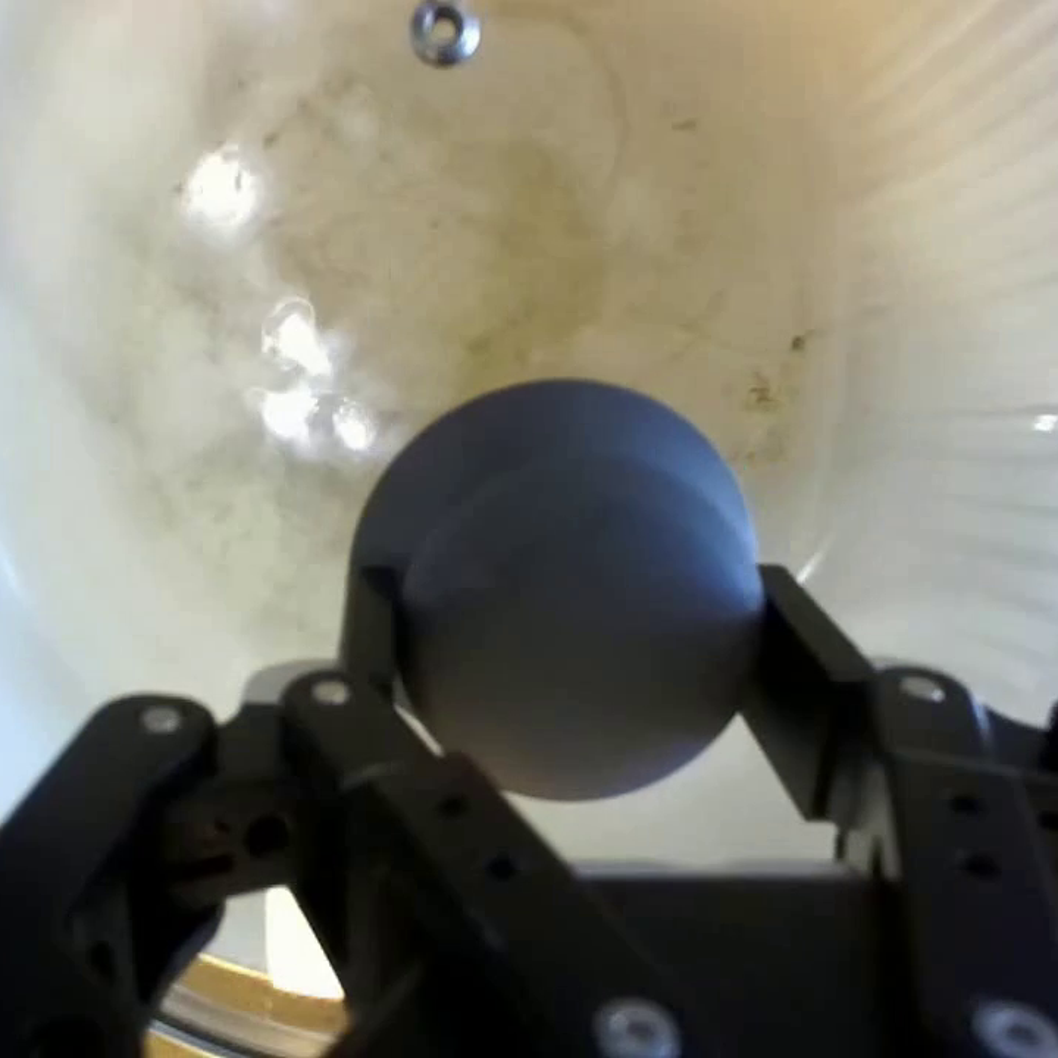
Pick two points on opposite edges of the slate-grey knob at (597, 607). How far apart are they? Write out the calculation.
True span ≈ 6.2 cm
Edge pixels: (390, 467), (743, 705)
Apparent span = √((743 - 390)² + (705 - 467)²) = 426 px
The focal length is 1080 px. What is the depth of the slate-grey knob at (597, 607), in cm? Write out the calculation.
Depth = focal length × true span / apparent span = 1080 × 6.2 / 426 = 15.7 cm
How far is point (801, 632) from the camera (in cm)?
14.6
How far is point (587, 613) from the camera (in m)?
0.147
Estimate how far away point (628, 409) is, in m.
0.158
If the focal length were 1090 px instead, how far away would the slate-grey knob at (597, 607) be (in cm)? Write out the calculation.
Depth = focal length × true span / apparent span = 1090 × 6.2 / 426 = 15.9 cm
